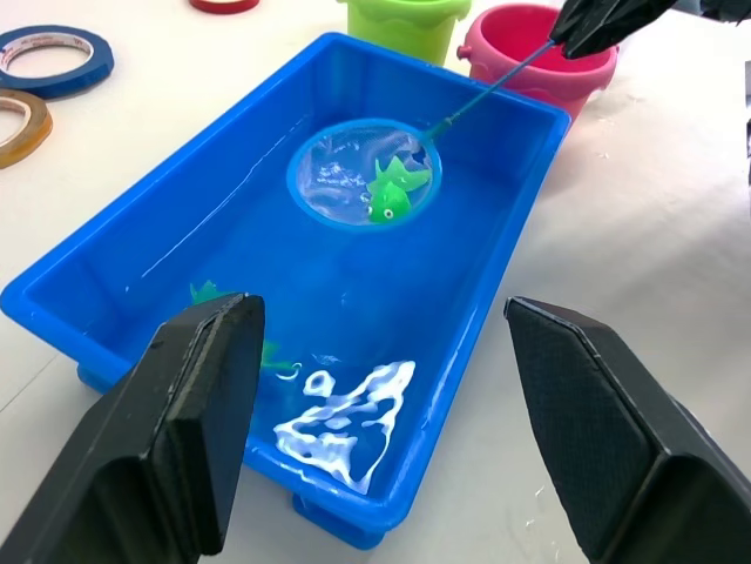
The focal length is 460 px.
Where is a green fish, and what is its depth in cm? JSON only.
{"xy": [390, 202], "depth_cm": 22.7}
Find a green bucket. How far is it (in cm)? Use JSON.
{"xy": [415, 28], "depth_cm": 32.3}
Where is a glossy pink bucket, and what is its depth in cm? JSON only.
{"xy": [488, 49], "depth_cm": 31.8}
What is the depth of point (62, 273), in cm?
19.1
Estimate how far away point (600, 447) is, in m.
0.06
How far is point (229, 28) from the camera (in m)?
0.46
